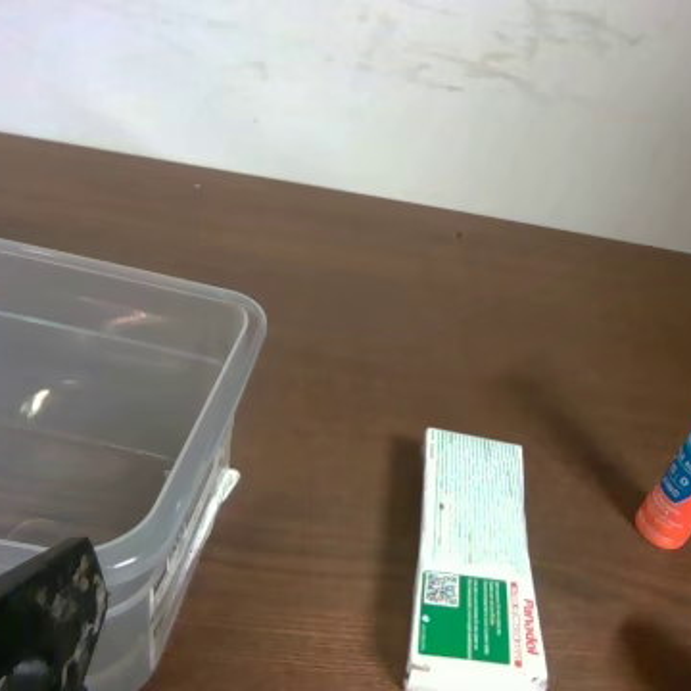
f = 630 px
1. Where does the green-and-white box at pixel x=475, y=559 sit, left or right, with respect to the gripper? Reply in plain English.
That's right.
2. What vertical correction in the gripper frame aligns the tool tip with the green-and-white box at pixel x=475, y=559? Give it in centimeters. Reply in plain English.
Go 11.5 centimetres down.
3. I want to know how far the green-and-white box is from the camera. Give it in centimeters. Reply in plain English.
Roughly 25.4 centimetres.
